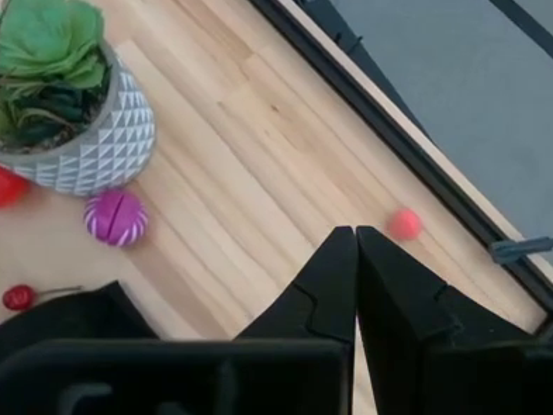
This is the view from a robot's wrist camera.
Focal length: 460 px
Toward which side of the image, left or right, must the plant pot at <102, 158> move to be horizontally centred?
Right
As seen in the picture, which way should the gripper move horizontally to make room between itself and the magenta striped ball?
Right
